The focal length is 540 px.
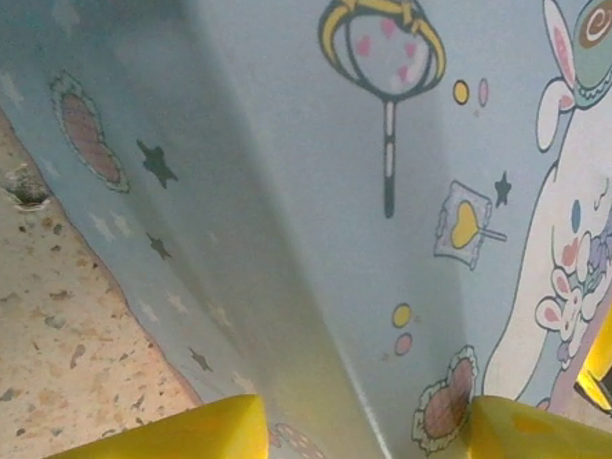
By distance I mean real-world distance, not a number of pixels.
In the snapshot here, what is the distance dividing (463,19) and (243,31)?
3.5 centimetres

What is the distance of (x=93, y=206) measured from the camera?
0.094 m

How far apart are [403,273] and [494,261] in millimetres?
25

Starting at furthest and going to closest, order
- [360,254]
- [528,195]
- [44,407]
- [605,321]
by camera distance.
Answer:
[605,321] → [44,407] → [528,195] → [360,254]

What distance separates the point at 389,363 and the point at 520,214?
39 millimetres

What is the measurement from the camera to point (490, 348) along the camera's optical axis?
90 mm

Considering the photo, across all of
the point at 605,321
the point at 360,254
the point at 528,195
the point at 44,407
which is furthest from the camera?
the point at 605,321

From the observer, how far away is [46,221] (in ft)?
0.361

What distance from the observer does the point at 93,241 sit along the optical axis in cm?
10.9

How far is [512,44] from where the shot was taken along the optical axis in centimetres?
7.7

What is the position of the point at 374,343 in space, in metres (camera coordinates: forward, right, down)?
(0.066, 0.009, 0.014)

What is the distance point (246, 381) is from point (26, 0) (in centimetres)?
6.5

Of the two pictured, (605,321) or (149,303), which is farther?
(605,321)

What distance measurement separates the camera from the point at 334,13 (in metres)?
0.052

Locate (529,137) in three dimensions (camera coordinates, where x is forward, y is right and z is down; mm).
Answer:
(87, 38, -16)

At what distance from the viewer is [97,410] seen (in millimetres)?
123

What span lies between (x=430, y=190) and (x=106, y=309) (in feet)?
0.271

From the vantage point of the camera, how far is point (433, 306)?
7.4cm

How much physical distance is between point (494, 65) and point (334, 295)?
1.64 inches

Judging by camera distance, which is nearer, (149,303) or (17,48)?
(17,48)

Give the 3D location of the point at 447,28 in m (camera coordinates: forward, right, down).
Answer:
(0.065, 0.018, -0.025)

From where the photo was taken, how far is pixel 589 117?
0.107 meters
